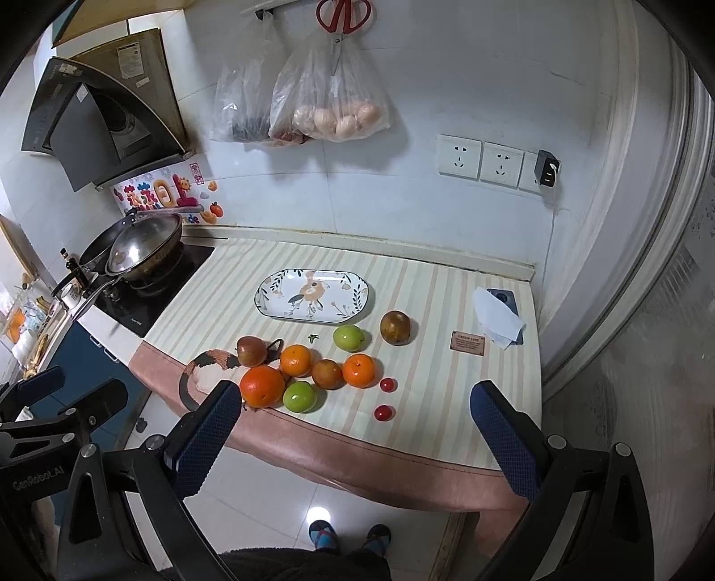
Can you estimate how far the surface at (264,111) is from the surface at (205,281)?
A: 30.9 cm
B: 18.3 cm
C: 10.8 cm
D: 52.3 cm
D
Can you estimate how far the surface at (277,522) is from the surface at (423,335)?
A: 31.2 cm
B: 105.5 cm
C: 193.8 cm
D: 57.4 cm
B
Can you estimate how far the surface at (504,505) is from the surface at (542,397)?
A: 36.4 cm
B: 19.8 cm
A
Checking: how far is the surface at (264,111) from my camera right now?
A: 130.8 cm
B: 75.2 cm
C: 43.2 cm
C
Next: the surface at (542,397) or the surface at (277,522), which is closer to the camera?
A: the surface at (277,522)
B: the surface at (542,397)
B
